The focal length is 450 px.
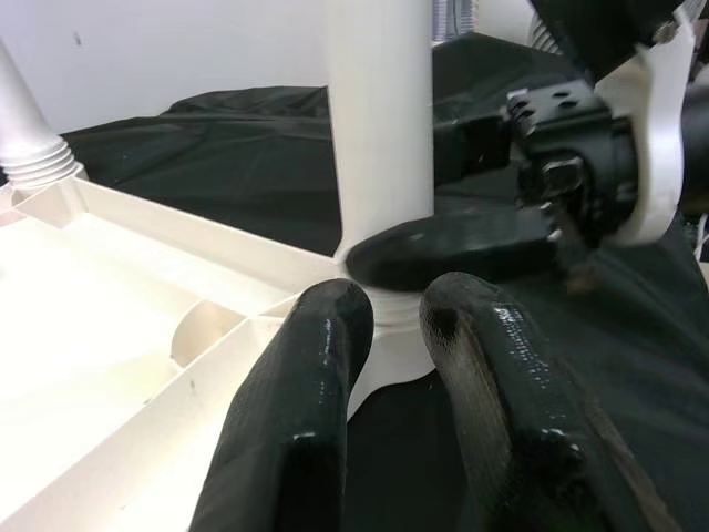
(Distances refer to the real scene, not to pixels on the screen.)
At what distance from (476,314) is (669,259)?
0.701 feet

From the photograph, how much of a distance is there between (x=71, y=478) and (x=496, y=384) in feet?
0.456

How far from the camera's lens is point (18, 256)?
27.5 centimetres

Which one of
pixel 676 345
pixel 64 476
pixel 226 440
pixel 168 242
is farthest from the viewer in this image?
pixel 168 242

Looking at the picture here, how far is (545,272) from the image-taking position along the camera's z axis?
14.9cm

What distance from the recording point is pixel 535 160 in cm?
15.8

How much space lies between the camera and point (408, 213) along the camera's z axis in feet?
0.544

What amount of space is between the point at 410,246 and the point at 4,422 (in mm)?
178

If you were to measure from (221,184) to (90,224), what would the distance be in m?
0.094

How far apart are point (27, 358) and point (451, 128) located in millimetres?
226

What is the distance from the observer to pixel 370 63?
0.465 ft

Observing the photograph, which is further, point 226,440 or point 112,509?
point 112,509

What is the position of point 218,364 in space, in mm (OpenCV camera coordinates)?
(-53, 38, 170)

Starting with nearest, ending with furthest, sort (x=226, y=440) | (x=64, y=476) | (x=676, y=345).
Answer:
(x=226, y=440) → (x=64, y=476) → (x=676, y=345)

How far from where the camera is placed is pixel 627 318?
0.665 feet

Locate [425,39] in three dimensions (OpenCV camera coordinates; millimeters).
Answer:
(22, -72, 144)

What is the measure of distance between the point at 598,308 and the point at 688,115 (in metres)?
0.096

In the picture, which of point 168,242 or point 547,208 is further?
point 168,242

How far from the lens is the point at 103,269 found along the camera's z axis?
25.6cm

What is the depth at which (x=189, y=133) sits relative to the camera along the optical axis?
42.8 cm

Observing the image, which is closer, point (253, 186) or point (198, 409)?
point (198, 409)

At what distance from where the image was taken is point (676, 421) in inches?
6.33

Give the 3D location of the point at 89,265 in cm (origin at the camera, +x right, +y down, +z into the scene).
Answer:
(-15.8, 0.1, 26.3)
